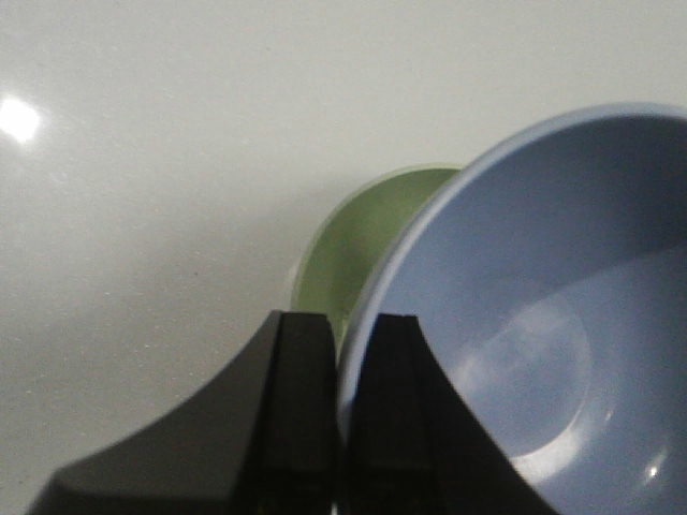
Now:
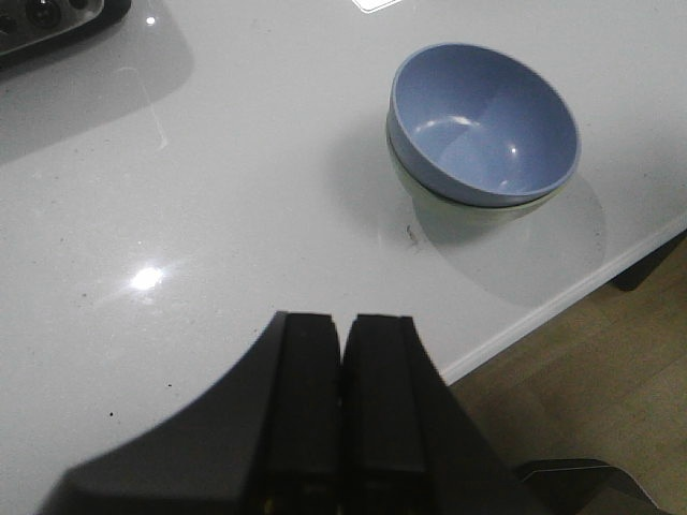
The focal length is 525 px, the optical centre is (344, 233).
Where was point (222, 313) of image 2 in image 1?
out of view
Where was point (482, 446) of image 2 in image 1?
on the gripper
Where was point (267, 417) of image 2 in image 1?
on the gripper
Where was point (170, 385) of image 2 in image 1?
out of view
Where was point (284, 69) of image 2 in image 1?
[131, 78]
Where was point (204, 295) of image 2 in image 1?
out of view
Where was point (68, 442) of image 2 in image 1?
out of view
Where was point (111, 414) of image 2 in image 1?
out of view
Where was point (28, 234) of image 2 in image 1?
out of view
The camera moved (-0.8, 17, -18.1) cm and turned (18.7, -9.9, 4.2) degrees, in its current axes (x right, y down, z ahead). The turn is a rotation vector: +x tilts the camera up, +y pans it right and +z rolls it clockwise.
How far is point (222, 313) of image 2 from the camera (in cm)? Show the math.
Match in image 1: out of view, so can't triangulate
Depth by eye: about 36.3 cm
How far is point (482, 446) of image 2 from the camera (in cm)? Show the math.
Match in image 1: it moves with the camera, so can't triangulate
Depth by eye: about 7.6 cm
